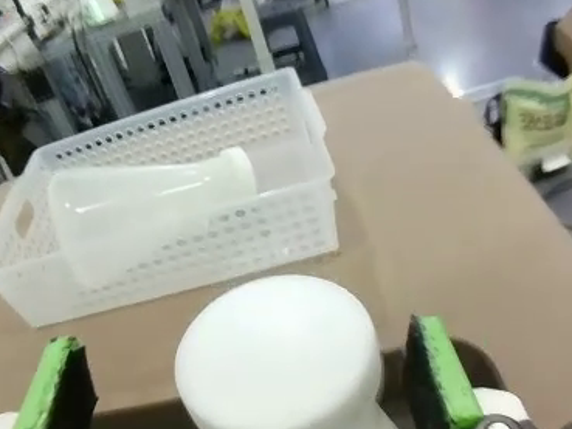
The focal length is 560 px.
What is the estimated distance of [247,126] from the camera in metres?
0.56

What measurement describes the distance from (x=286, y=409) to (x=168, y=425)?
220mm

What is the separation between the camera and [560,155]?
1.64 metres

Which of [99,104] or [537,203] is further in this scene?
[99,104]

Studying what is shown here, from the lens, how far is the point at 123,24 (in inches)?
76.34

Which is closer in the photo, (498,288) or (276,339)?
(276,339)

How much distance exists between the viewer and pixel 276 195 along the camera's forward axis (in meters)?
0.37

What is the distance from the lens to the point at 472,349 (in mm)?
284

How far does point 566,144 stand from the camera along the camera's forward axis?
161.6 centimetres

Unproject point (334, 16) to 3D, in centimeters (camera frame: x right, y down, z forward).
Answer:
(34.3, -134.9, 367.5)

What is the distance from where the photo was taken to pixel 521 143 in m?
1.63

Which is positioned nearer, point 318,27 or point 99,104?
point 99,104

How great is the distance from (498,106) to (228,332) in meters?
1.77

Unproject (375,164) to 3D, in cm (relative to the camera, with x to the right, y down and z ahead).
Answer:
(8.1, -4.4, 50.1)

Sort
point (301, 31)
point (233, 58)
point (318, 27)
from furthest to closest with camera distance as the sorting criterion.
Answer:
point (318, 27) → point (233, 58) → point (301, 31)

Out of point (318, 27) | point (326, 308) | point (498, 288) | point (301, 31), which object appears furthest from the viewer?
point (318, 27)

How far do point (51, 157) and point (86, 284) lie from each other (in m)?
0.20

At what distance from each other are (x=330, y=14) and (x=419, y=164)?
351.3 centimetres

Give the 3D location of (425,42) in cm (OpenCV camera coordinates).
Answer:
(76.3, -92.1, 288.4)

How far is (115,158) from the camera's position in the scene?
0.56 meters

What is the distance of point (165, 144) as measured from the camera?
0.56 m

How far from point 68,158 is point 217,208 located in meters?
0.26

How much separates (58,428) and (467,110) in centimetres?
51.1
